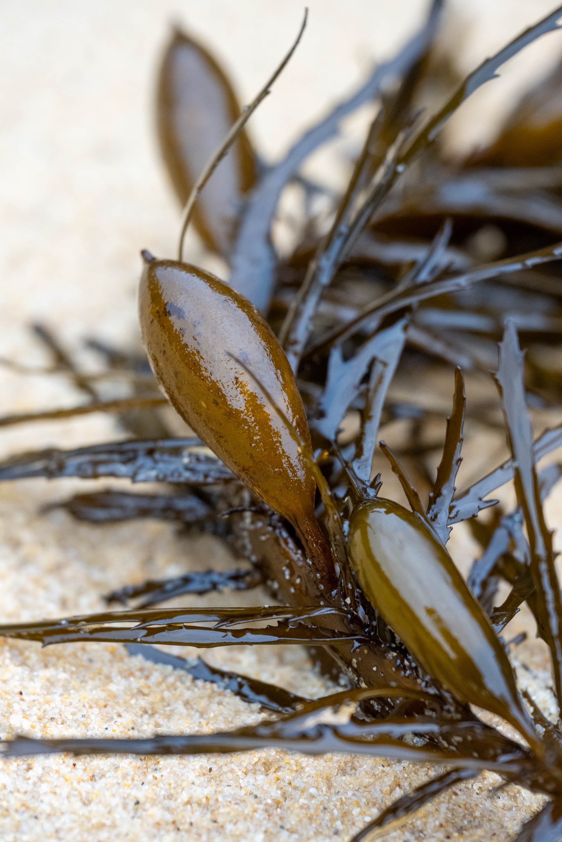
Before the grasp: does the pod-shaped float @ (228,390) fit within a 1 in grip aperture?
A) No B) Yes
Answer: B) Yes
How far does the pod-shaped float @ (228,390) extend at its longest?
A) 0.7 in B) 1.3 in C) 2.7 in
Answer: B) 1.3 in
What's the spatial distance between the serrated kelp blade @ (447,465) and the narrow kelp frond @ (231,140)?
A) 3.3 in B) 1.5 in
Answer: B) 1.5 in
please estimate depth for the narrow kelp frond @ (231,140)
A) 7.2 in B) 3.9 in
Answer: B) 3.9 in
